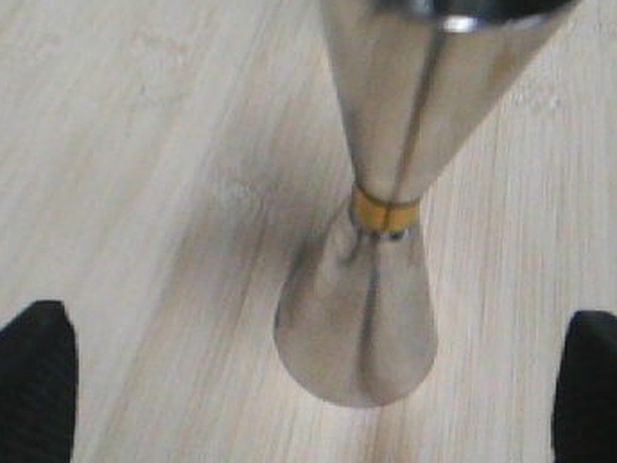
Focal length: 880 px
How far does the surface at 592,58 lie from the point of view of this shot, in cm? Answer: 30.4 cm
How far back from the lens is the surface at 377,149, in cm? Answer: 15.8 cm
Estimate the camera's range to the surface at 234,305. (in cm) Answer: 22.8 cm
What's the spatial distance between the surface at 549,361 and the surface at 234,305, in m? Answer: 0.081 m
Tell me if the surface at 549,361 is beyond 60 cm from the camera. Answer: nope
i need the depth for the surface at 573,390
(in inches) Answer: 4.5 in
